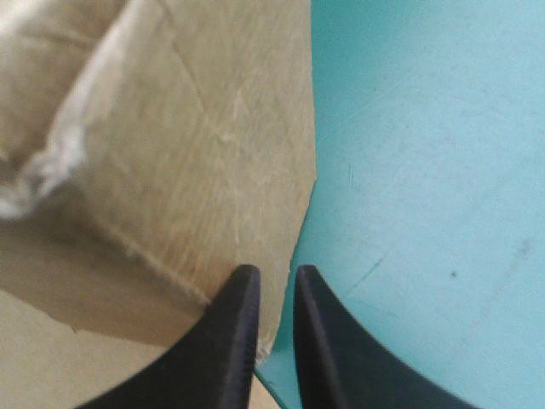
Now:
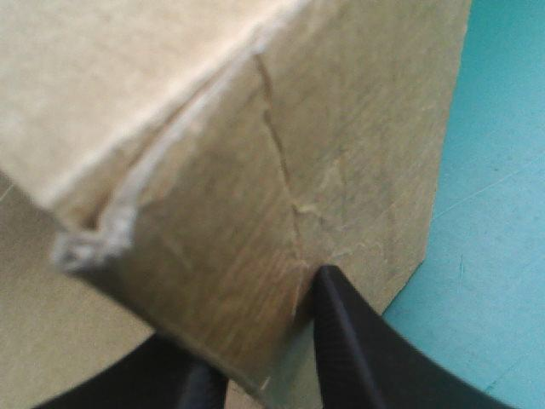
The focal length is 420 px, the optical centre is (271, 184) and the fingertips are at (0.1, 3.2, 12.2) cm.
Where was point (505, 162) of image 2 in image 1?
[381, 81]
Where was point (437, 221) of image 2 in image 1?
[328, 139]
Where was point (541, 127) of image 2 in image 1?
[409, 49]
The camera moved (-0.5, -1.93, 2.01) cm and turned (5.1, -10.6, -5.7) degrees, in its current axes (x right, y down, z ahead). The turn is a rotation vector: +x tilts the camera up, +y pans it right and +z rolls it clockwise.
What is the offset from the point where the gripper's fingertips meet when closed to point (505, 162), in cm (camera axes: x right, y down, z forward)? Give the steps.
In image 1: (381, 81)
Lens distortion: small
Without the rotation = (381, 81) rotated by (-5.1, 10.6, 5.7) degrees = (475, 130)
Disparity in y = 130 - 162 = -32 px
Pixels from centre = 130 - 184 = -54 px
Depth = (focal length * move down - pixels from centre * move ahead) / disparity = (420 * (-1.93) - (-54) * 2.01) / (-32) = (-810.6 - (-108.54)) / (-32) = -702.06 / (-32) = 21.9 cm
Right of the camera = (x - centre x) * depth / focal length = (505 - 271) * 21.9 / 420 = 12.2 cm
Down from the camera = (y - centre y) * depth / focal length = (162 - 184) * 21.9 / 420 = -1.1 cm
Offset = (right, down, depth) - fingertips = (12.2, -1.1, 21.9) - (0.1, 3.2, 12.2) = (12.1, -4.3, 9.7) cm
If I closed now, would that point be between the fingertips? no
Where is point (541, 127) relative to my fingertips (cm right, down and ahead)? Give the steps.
In image 1: (409, 49)
Lens distortion: small
Without the rotation = (409, 49) rotated by (-5.1, 10.6, 5.7) degrees = (509, 99)
Disparity in x = 509 - 541 = -32 px
Pixels from centre = 509 - 271 = 238 px
Depth = (focal length * move right - pixels from centre * move ahead) / disparity = (420 * (-0.5) - 238 * 2.01) / (-32) = (-210 - 478.38) / (-32) = -688.38 / (-32) = 21.5 cm
Right of the camera ≈ 13.6 cm
Down from the camera ≈ -2.9 cm
Offset = (right, down, depth) - fingertips = (13.6, -2.9, 21.5) - (0.1, 3.2, 12.2) = (13.5, -6.1, 9.3) cm
If I closed now, would that point be between the fingertips? no
